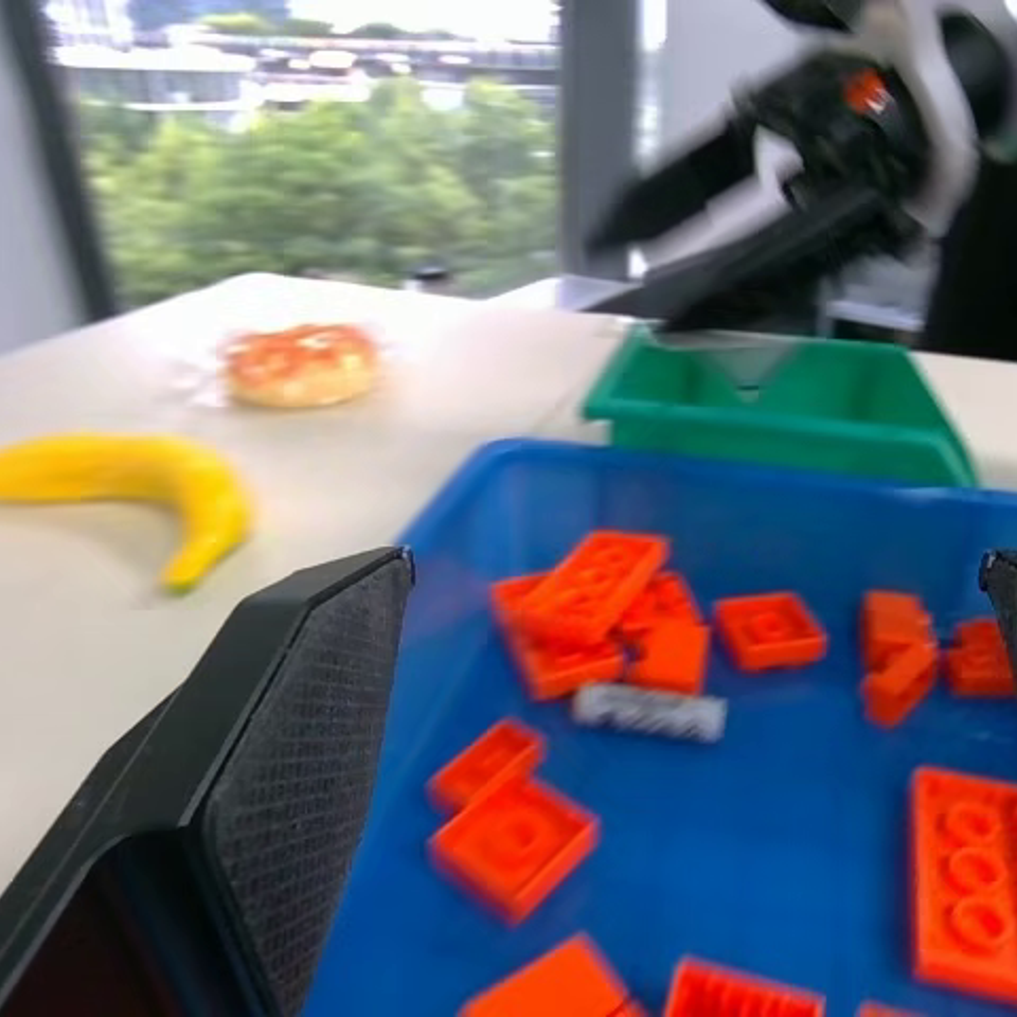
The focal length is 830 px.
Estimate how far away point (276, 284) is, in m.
0.780
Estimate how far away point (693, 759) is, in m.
0.260
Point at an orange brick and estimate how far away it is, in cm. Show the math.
Location: (518, 842)
Edges: (467, 889), (560, 796)
Span in pixels = sqrt((560 - 467)^2 + (889 - 796)^2) = 132 px
Actual span: about 3.3 cm
Depth = focal length * actual span / span in pixels = 830 * 3.3 / 132 = 20.8 cm
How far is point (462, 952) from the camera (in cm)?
20.1
